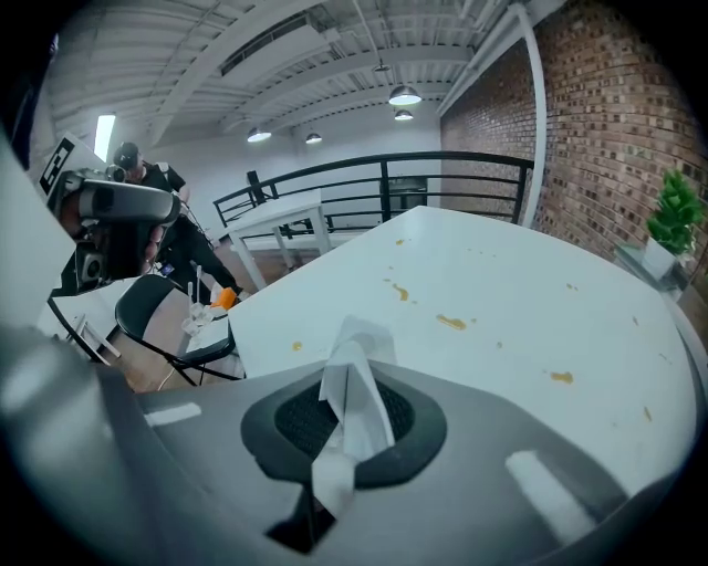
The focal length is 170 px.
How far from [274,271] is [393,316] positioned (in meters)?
2.122

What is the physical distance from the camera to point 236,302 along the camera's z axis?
2.788 ft

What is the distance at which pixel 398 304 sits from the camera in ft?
0.645

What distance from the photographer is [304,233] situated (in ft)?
7.710

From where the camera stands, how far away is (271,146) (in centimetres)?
434.4

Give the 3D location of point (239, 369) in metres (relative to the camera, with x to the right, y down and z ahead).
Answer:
(-0.792, 0.690, 0.963)

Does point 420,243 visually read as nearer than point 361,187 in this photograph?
Yes

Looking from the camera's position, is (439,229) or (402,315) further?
(439,229)

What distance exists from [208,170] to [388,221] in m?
5.428

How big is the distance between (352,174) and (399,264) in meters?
5.859

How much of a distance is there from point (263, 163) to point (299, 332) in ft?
20.379

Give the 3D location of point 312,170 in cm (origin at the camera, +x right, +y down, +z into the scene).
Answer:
(-39.7, -110.8, 158.2)

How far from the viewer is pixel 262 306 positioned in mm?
234

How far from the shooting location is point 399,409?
0.061 meters

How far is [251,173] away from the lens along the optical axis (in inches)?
106.13

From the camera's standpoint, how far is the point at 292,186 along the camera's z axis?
5.374 metres

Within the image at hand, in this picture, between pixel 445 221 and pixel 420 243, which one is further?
pixel 445 221

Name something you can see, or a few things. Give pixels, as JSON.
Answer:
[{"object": "black railing", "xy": [388, 165]}, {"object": "brick wall", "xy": [618, 133]}, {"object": "green plant", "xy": [674, 221]}, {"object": "white tissue", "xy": [351, 412]}]
